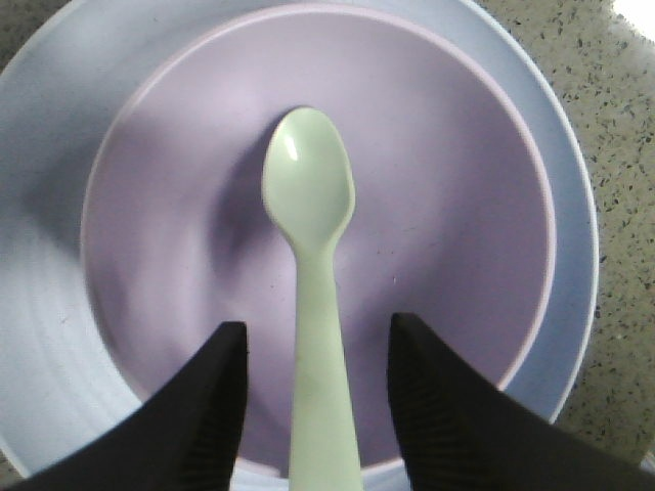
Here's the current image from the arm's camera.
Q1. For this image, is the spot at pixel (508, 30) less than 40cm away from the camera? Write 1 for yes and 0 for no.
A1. 1

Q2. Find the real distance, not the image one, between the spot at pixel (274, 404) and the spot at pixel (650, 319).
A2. around 170mm

